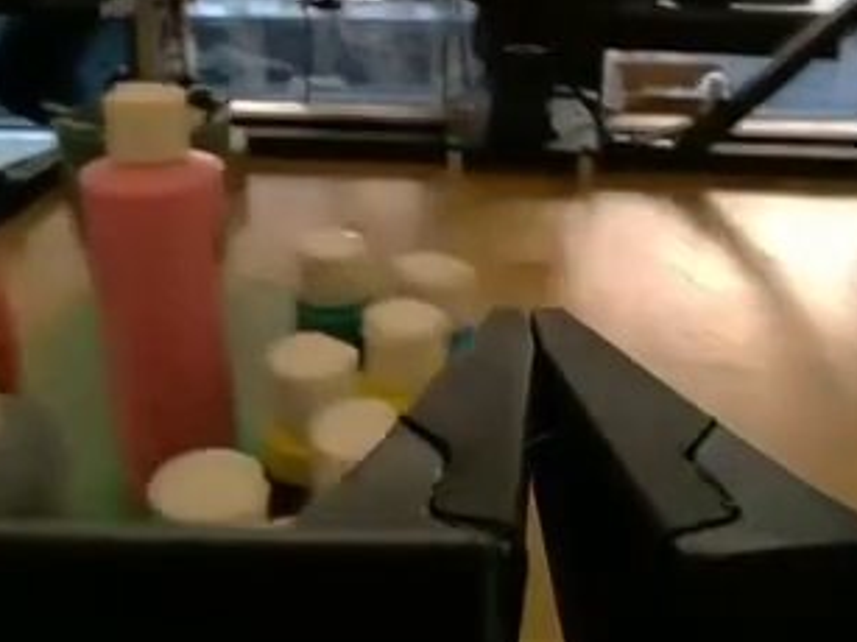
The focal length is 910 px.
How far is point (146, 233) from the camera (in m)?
0.31
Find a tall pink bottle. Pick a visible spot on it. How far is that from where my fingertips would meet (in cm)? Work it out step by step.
Where the fingertips would meet: pixel (522, 348), depth ≈ 11.0 cm
Tall pink bottle: pixel (154, 185), depth ≈ 30.9 cm
Forward = object depth - fingertip depth = 30.9 - 11.0 = 19.9 cm
Right of the fingertips ≈ -10.7 cm
Down from the fingertips ≈ -2.1 cm
Distance = √(forward² + right² + down²) = √(19.9² + (-10.7)² + (-2.1)²) = 22.7 cm
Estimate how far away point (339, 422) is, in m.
0.24
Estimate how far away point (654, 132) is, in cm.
76.5
